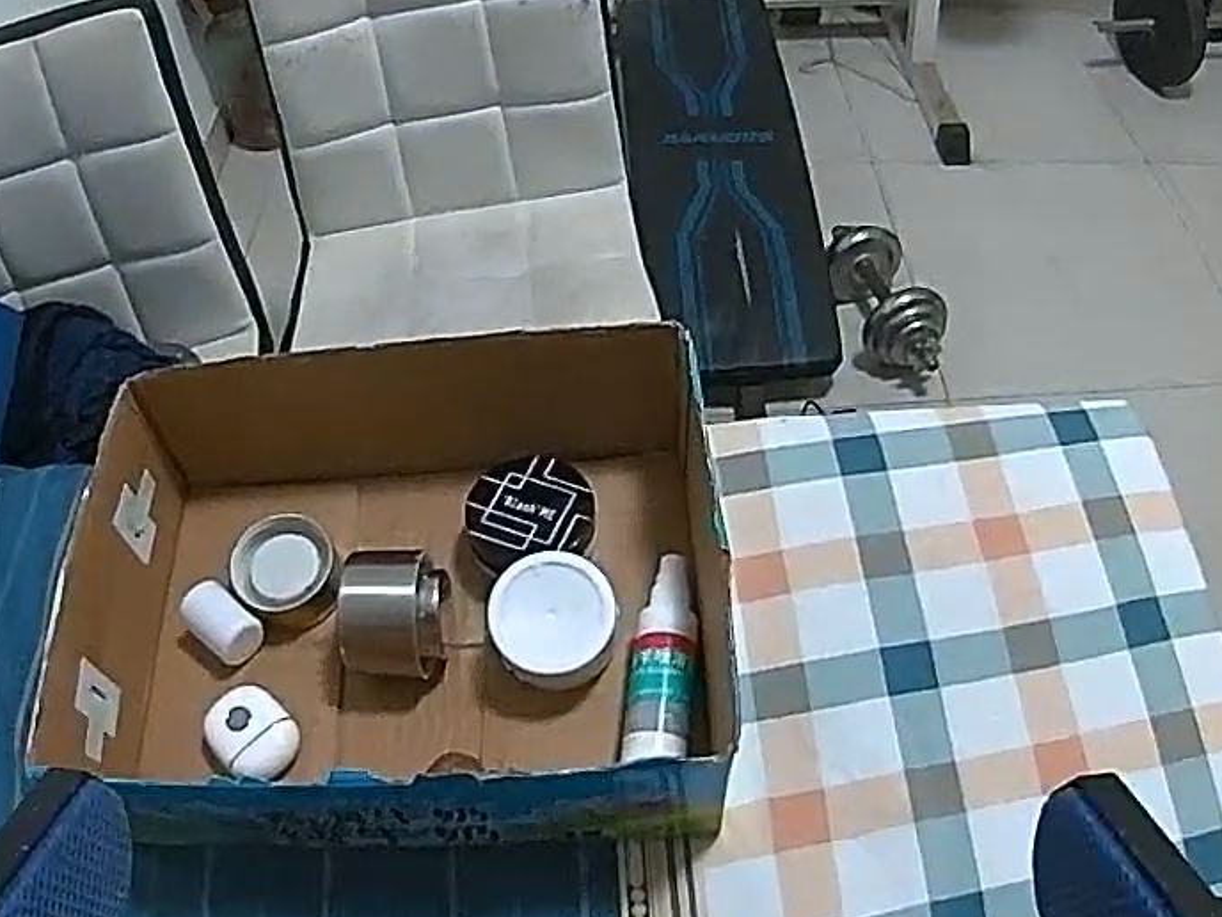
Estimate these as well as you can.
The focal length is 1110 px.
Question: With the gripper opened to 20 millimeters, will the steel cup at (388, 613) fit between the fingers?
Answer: No

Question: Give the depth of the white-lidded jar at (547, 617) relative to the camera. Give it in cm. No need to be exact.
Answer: 55 centimeters

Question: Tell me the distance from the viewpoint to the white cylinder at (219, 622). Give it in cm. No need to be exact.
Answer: 58 centimeters

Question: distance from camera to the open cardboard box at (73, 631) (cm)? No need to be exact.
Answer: 52 centimeters

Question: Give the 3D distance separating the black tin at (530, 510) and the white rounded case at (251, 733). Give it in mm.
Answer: 191 millimeters

